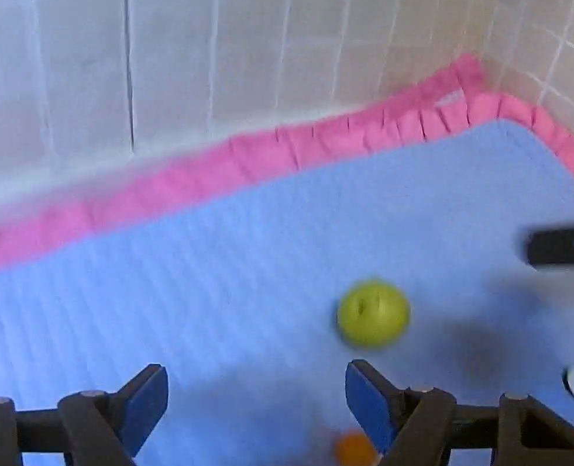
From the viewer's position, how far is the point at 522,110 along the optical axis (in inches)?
20.76

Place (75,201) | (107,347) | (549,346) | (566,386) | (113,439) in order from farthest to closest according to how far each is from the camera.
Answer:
(75,201)
(549,346)
(566,386)
(107,347)
(113,439)

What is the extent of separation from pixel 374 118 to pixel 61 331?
1.331 feet

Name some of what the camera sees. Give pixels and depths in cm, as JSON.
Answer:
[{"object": "green round fruit", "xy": [373, 313], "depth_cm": 26.6}, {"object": "small orange fruit", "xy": [353, 451], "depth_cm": 21.2}, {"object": "blue mat", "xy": [198, 278], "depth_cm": 30.8}, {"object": "pink frilled cloth", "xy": [198, 173], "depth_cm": 39.5}]

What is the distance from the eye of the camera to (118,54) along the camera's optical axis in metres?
0.316

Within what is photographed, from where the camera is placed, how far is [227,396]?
0.244 metres

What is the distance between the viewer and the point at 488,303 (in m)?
0.334

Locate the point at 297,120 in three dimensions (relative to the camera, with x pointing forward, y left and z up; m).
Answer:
(0.470, -0.013, 0.125)

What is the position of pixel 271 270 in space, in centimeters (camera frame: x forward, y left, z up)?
(32.5, 1.1, -2.8)

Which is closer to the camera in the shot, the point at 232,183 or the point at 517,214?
the point at 232,183

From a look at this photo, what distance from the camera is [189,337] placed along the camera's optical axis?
0.270 meters

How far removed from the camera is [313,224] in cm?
37.0

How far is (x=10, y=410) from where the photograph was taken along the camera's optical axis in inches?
3.06

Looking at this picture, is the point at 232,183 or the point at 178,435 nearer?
the point at 178,435

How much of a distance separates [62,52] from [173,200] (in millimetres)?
160

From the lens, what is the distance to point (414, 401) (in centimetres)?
10.0

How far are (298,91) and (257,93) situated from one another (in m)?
0.051

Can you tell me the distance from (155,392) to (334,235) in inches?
10.11
